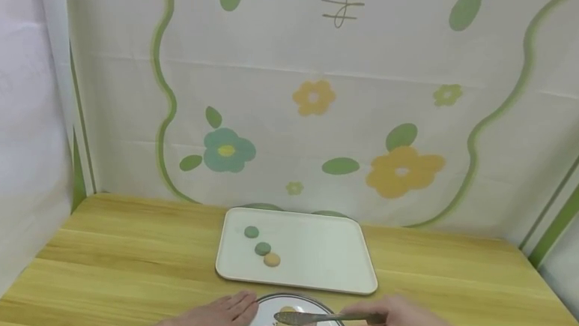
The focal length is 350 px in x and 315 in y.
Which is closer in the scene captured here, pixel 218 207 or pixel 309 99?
pixel 309 99

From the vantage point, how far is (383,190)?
2.680 feet

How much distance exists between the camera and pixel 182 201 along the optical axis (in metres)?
0.840

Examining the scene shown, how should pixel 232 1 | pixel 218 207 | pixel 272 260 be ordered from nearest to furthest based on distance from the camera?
pixel 232 1, pixel 272 260, pixel 218 207

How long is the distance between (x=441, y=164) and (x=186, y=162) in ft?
1.779

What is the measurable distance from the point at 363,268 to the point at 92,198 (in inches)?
25.60

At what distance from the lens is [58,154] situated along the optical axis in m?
0.634

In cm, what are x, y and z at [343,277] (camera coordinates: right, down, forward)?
(9.8, 24.4, 69.4)

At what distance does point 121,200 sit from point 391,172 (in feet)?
2.081

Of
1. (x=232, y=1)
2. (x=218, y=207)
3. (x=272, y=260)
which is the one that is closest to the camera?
(x=232, y=1)

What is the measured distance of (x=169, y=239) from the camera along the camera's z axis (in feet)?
2.321

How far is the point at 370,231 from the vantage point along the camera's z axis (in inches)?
34.27

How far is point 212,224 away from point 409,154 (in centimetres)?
45.2

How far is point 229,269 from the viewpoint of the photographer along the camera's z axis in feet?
2.177

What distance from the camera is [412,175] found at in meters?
0.797

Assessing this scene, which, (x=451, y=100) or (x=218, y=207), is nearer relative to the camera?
(x=451, y=100)

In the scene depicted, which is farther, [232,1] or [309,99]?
[309,99]

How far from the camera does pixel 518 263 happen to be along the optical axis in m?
0.850

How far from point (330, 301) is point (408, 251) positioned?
319mm

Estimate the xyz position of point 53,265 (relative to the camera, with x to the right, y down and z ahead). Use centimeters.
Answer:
(-45.4, 22.0, 60.3)

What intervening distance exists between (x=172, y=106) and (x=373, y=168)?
455 mm

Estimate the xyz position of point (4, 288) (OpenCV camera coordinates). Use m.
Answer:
(-0.491, 0.241, 0.525)

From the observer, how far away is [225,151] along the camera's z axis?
2.508 ft
